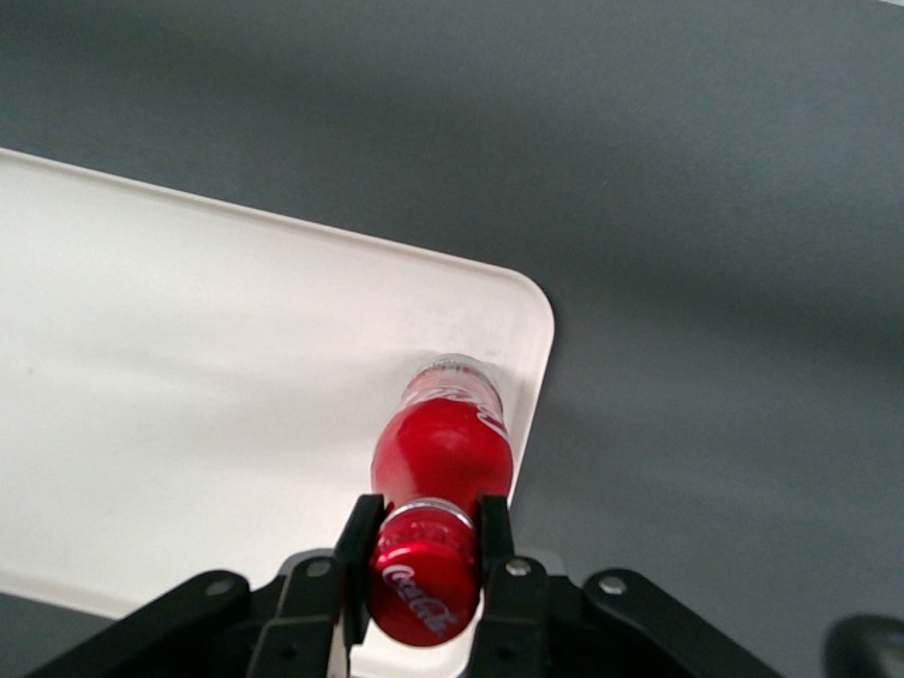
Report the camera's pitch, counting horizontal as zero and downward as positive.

About 85 deg.

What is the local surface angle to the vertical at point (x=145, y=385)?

About 90 deg.

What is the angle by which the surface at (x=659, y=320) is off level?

About 0 deg.

